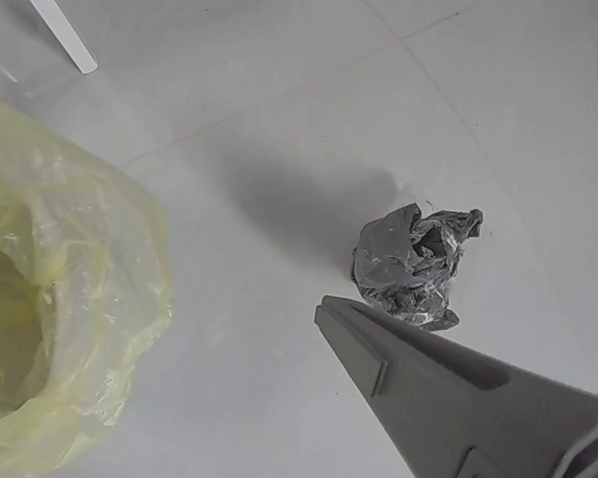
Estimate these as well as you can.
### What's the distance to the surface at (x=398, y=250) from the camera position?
Roughly 27.3 centimetres

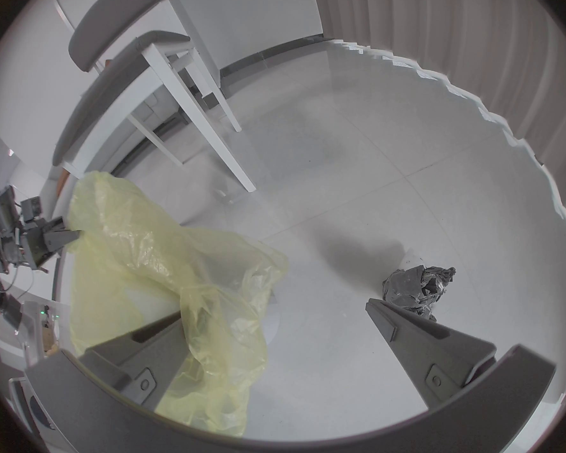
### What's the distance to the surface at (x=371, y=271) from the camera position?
Roughly 30.8 centimetres

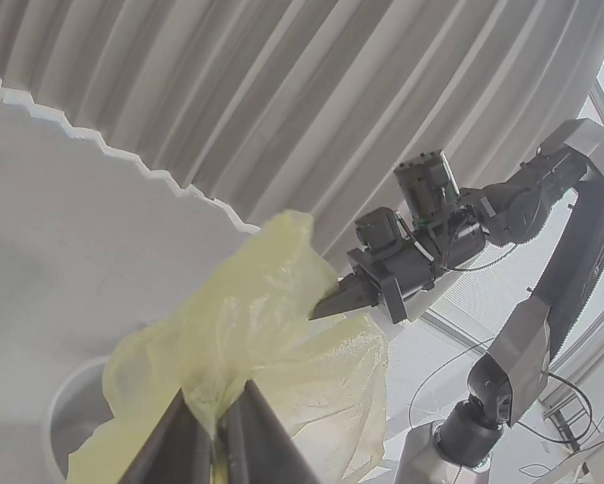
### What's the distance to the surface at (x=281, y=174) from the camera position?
Roughly 141.8 centimetres

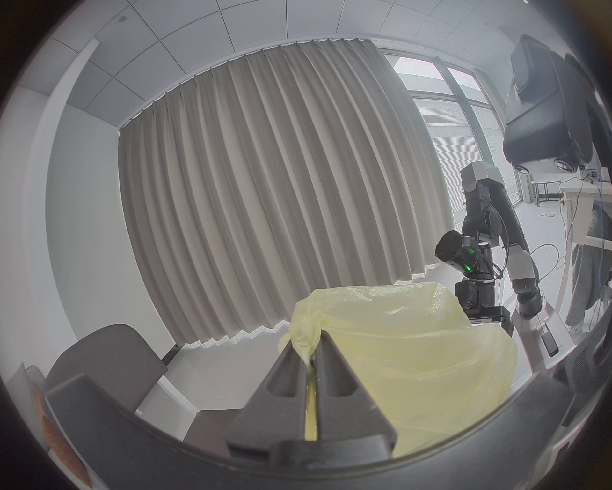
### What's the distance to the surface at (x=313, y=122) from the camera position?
Roughly 123.3 centimetres

